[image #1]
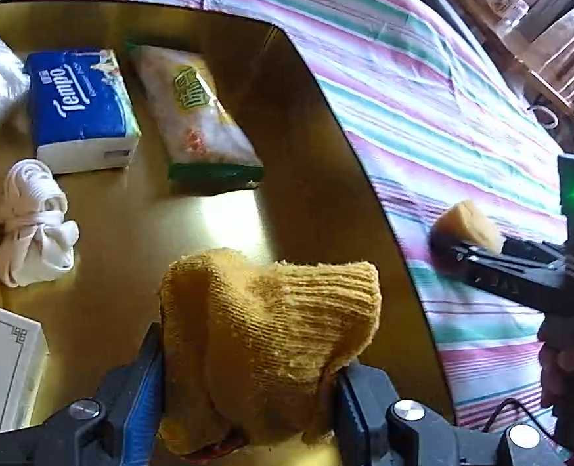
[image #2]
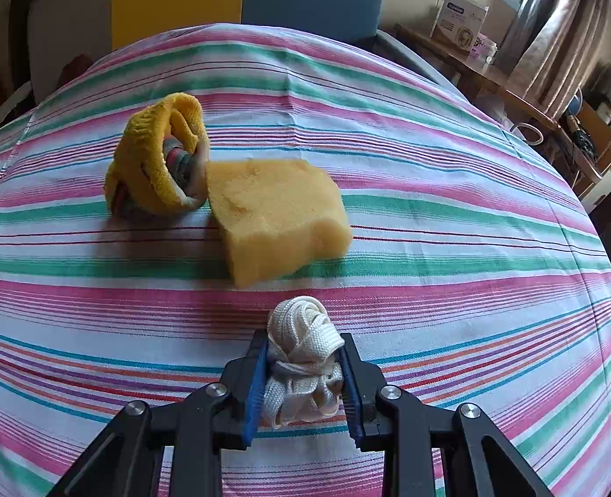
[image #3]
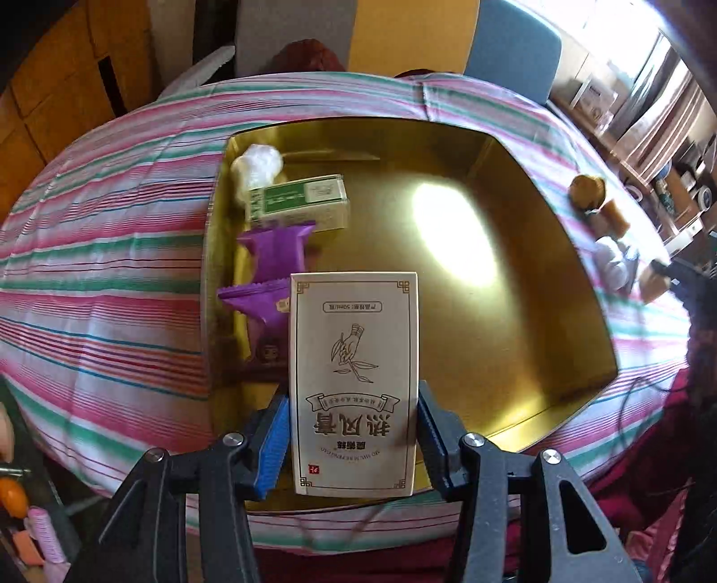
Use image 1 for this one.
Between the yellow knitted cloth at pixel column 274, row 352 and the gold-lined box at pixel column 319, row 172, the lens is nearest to the yellow knitted cloth.
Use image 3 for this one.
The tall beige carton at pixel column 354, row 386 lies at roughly 10.0 cm from the camera.
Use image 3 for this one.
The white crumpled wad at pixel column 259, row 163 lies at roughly 18.7 cm from the camera.
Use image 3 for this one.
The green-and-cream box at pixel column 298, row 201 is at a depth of 17.7 cm.
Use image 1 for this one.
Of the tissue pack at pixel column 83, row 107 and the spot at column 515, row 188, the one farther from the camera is the spot at column 515, row 188.
